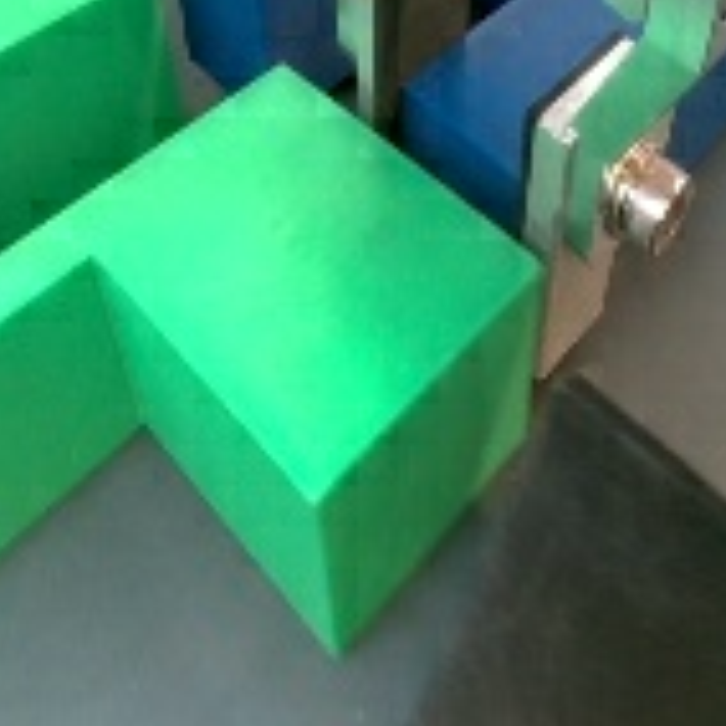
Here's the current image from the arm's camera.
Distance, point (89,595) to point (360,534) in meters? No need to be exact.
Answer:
0.05 m
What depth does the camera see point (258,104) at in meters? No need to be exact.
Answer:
0.14 m
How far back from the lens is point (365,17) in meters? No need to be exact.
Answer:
0.15 m
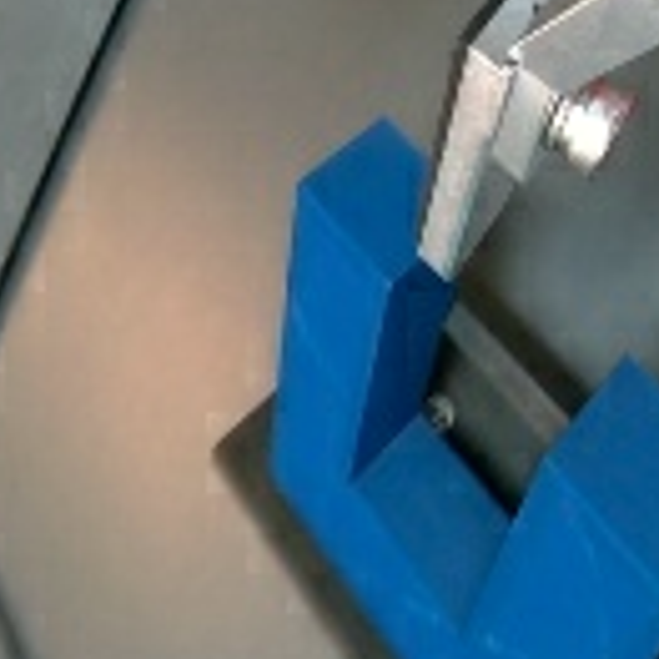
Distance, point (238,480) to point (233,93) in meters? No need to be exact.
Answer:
0.12 m
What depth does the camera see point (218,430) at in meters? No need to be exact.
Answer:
0.31 m
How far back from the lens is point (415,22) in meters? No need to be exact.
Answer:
0.27 m
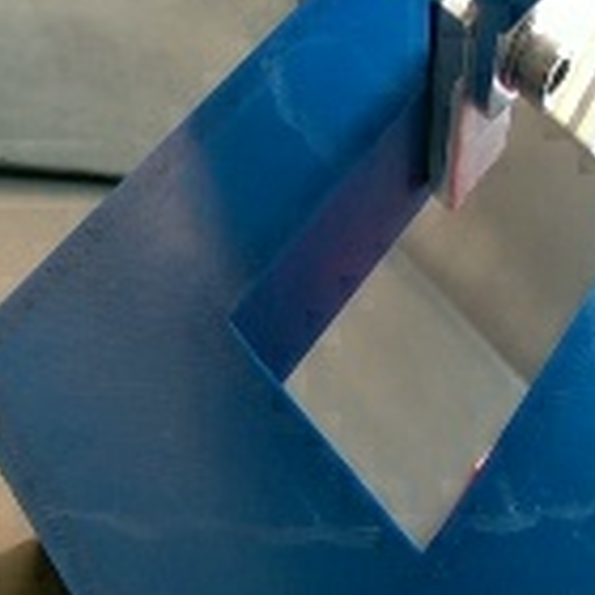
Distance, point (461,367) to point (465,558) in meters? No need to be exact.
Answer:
0.40 m
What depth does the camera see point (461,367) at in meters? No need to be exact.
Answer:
0.48 m
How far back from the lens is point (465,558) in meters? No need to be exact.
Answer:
0.09 m
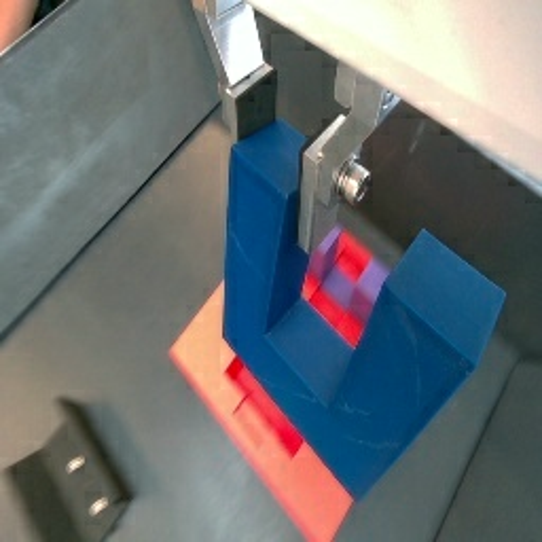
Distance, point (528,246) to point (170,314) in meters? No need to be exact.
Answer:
0.43 m
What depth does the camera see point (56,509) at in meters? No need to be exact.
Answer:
0.38 m
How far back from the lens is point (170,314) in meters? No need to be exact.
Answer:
0.47 m
